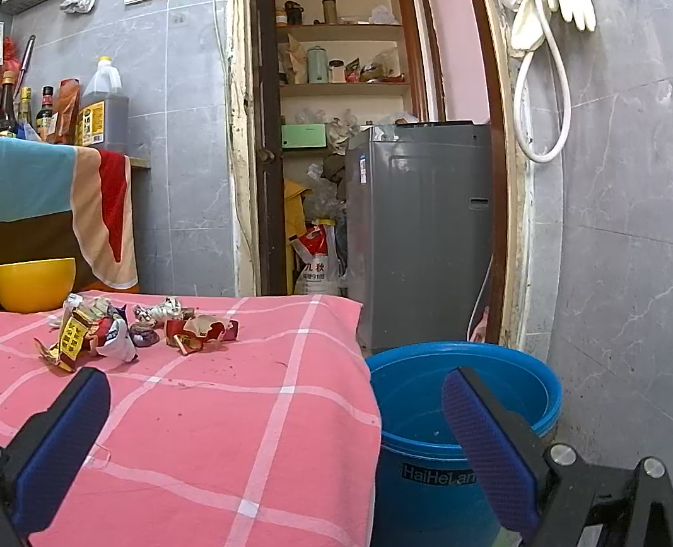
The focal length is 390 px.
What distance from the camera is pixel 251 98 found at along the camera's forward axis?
0.862 metres

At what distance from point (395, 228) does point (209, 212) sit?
0.637m

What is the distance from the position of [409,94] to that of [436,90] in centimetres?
21.2

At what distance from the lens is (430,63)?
1.881 m

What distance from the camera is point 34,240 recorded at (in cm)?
46.8

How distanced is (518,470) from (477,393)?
0.029 meters

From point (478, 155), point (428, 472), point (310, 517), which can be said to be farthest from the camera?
point (478, 155)

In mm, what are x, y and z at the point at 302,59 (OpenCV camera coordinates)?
(-157, -1228, 1988)

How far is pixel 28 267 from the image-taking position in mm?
369

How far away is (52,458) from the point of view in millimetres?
63

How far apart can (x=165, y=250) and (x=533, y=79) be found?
1.053m

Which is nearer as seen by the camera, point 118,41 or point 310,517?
point 310,517

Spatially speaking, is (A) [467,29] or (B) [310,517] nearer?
(B) [310,517]

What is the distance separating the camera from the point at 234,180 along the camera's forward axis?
86.8 cm

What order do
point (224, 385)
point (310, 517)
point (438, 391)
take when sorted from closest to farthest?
point (310, 517), point (224, 385), point (438, 391)

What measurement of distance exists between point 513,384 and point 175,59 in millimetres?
978

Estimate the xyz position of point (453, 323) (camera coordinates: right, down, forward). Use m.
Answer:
(0.431, 0.180, 1.363)

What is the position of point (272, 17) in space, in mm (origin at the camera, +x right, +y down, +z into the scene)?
(-255, -1211, 1529)

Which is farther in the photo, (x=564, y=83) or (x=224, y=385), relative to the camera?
(x=564, y=83)

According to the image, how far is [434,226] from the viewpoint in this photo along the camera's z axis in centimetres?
128.9

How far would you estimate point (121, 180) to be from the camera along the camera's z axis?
67.9cm

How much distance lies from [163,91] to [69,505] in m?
0.925

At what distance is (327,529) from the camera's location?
17.0cm
